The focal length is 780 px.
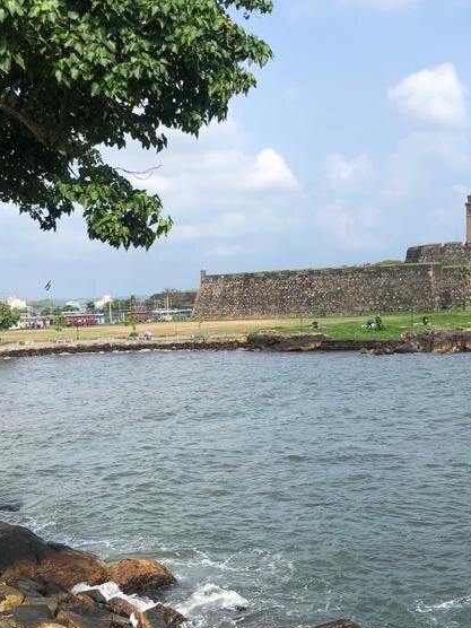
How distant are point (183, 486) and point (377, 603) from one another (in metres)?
9.54

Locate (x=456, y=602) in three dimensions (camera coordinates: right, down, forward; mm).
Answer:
(3614, 4718, 12735)

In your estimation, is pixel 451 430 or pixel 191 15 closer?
pixel 191 15

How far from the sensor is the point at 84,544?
55.1 ft

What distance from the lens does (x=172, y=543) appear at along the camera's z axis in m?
16.7

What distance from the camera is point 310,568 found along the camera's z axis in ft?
47.9

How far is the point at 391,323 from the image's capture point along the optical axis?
73596 millimetres

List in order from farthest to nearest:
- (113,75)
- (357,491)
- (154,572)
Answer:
(357,491), (154,572), (113,75)

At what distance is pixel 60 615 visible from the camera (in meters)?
10.3

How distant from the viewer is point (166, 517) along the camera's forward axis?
18793 millimetres

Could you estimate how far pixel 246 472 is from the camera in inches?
896

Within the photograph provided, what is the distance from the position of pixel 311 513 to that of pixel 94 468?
351 inches

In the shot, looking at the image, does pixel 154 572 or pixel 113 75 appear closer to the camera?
pixel 113 75

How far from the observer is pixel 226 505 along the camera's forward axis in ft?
63.8

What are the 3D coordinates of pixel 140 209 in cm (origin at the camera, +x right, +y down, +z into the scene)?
(-88, -97, 723)

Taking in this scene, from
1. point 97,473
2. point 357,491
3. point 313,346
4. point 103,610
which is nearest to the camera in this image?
point 103,610

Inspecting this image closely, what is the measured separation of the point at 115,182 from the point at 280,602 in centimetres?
849

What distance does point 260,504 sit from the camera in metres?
19.3

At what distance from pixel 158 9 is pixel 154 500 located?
15468mm

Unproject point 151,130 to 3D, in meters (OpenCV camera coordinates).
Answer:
(-0.85, -1.85, 7.86)

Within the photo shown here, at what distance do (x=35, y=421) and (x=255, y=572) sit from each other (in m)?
22.1

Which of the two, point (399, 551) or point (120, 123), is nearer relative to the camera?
point (120, 123)

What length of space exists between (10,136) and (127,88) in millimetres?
1997
